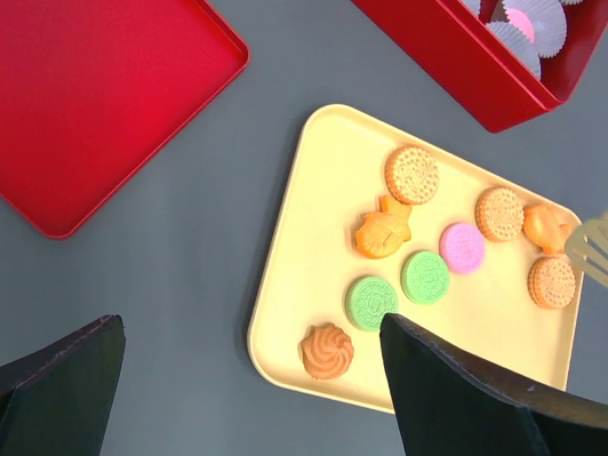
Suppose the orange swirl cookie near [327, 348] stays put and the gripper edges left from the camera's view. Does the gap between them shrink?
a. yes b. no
b. no
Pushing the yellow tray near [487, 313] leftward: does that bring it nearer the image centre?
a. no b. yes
b. yes
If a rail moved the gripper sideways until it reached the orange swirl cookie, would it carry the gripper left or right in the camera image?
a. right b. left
a. right
